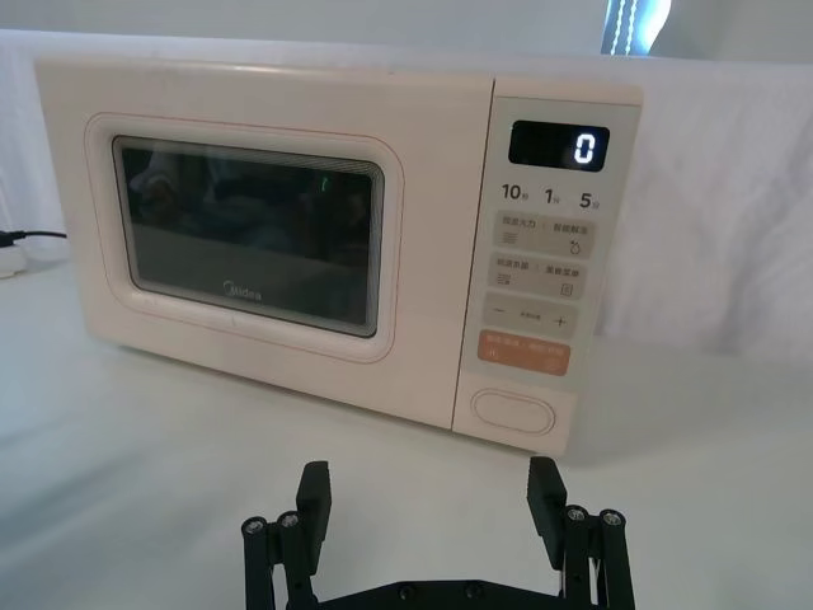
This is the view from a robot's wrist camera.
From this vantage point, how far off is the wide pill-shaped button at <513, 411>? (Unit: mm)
It's 348mm away.
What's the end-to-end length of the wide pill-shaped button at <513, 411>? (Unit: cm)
Looks like 5.8cm.
